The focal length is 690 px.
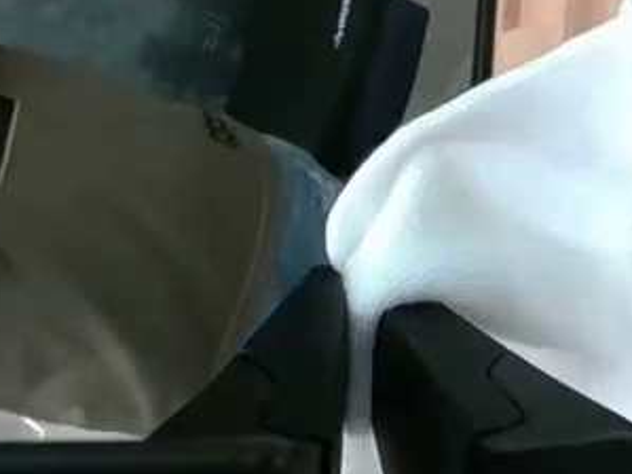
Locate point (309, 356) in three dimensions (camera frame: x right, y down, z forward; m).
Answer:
(-0.001, 0.013, 0.075)

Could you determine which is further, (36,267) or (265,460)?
(36,267)

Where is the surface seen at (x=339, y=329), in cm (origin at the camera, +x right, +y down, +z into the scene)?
(0.3, 1.1, 8.6)

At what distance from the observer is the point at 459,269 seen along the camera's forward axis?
10.0cm

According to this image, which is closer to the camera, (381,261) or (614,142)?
(381,261)

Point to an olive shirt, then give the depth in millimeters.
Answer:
[7,210], 638 millimeters

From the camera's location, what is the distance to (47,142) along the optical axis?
0.657 metres

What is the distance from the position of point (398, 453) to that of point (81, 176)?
2.107ft

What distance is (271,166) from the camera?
81.4 cm

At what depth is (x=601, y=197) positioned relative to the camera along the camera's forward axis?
0.399ft

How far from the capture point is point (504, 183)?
0.113 meters

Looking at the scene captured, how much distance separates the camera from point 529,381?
0.227 ft

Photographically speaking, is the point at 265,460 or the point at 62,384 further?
the point at 62,384

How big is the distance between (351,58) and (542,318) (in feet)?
3.314

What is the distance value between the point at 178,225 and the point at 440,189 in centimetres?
65.5

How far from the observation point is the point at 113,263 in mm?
698

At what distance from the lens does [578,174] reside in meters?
0.120
